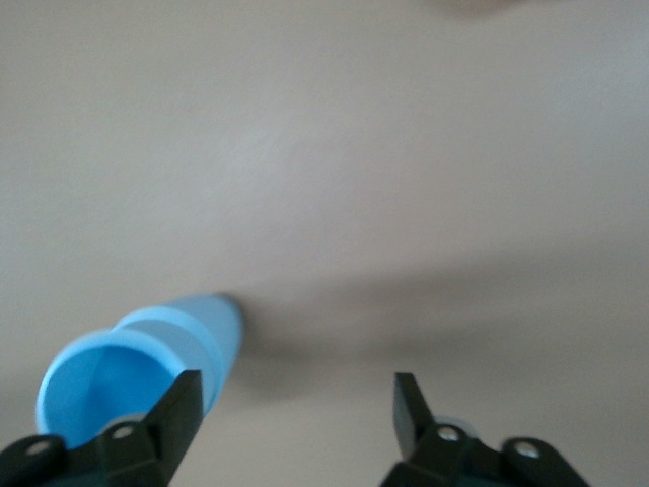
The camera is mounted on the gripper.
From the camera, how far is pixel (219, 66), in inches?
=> Approx. 13.0 in.
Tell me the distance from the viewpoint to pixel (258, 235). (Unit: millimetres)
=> Approx. 341 mm.
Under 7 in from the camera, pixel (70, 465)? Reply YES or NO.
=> YES.
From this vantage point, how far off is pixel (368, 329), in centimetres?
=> Approx. 34.3 cm.
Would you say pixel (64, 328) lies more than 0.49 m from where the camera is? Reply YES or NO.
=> NO.
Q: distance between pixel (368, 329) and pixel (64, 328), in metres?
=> Approx. 0.275 m.
